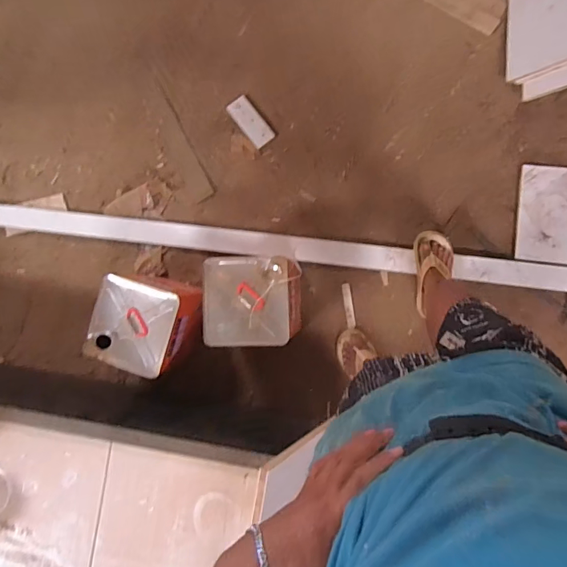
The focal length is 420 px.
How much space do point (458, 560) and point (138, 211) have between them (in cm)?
139.5

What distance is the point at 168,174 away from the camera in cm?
145.1

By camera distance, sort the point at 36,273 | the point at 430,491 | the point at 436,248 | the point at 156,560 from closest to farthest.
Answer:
the point at 430,491 → the point at 156,560 → the point at 436,248 → the point at 36,273

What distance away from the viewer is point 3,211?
149.6 centimetres

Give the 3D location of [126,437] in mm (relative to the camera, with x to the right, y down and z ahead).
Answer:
(-389, 377, 1119)

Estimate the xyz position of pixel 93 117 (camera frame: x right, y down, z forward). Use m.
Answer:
(-0.681, -0.605, 1.513)

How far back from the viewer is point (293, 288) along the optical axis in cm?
122.4

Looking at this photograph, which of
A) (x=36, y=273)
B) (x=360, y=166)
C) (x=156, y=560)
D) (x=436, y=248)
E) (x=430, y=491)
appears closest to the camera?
(x=430, y=491)

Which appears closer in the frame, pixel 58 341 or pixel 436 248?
pixel 436 248

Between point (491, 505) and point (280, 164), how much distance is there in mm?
1260

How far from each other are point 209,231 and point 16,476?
827mm

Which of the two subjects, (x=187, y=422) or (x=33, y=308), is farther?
(x=33, y=308)

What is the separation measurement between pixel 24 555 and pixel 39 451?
26.5 cm

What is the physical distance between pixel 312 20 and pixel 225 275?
92.9 cm

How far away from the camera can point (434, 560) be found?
0.270 m

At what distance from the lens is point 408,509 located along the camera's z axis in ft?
1.044

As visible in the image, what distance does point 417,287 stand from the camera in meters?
1.300

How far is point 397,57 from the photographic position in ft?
4.318

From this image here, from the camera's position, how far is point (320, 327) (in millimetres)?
1378

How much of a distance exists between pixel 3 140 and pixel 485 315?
1708 mm

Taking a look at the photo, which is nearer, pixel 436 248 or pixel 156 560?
pixel 156 560

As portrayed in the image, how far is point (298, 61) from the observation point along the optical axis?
1377mm

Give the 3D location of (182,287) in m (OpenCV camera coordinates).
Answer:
(-0.320, 0.004, 1.378)
